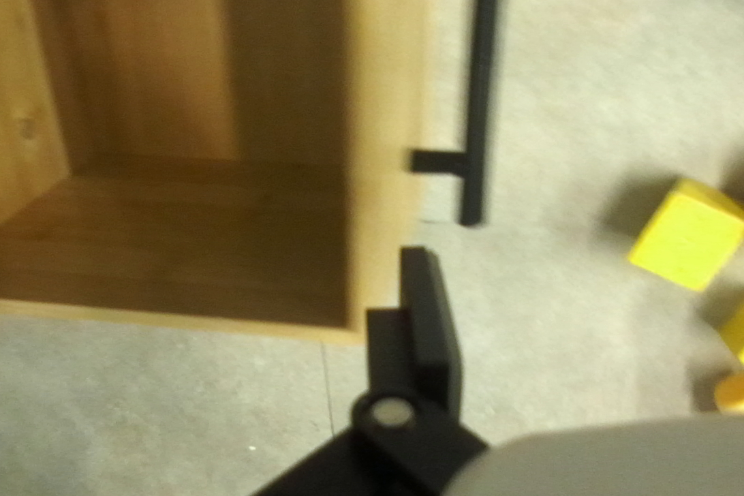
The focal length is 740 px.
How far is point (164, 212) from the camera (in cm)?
33.6
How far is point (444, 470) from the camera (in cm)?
9.5
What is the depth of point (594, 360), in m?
0.412
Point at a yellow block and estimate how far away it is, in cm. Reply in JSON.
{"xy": [697, 229], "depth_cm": 33.2}
